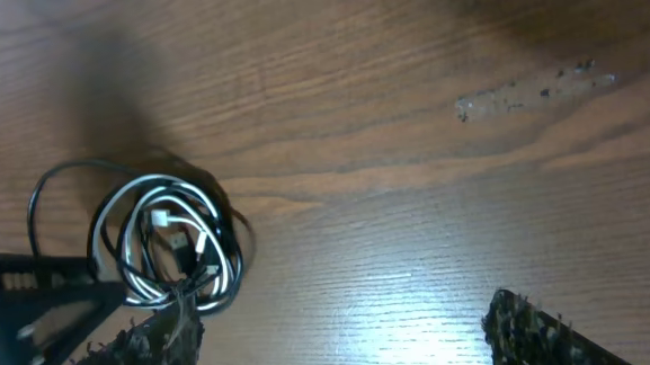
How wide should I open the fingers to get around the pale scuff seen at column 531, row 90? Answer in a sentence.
I'd estimate 1.9 cm.
